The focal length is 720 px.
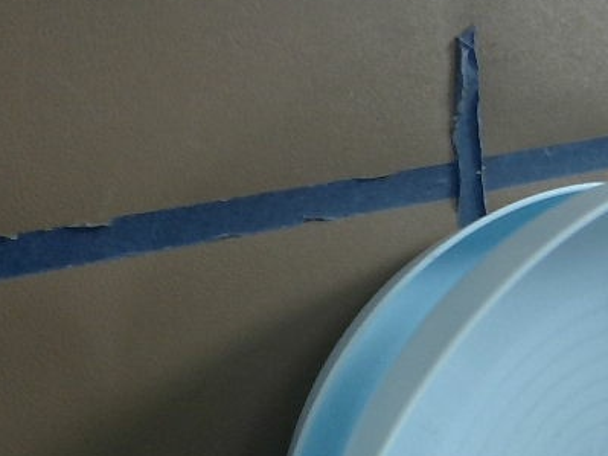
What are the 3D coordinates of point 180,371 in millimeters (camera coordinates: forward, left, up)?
(170, 29, -34)

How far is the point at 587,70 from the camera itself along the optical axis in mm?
202

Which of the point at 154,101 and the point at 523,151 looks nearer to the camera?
the point at 154,101

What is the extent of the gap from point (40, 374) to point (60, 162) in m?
0.05

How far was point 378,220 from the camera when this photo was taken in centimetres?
18.4

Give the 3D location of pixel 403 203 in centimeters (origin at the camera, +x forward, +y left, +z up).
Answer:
(18.6, -2.5, 0.6)

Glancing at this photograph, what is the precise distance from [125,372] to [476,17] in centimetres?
12.5

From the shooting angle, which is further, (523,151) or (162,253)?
(523,151)

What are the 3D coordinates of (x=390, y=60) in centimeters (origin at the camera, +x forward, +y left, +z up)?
(18.0, -2.2, 4.2)

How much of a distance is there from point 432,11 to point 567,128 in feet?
0.17

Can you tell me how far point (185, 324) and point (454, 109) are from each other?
0.09 metres

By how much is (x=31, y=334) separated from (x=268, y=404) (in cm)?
6.0

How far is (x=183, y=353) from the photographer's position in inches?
6.69

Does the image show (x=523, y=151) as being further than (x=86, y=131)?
Yes

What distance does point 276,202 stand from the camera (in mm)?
174

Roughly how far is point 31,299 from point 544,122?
0.14 meters

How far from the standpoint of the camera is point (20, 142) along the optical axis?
15.1cm

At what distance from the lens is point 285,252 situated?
0.18 meters

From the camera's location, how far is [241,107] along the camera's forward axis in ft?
0.55

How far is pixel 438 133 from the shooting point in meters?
0.19

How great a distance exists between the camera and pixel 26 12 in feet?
0.49
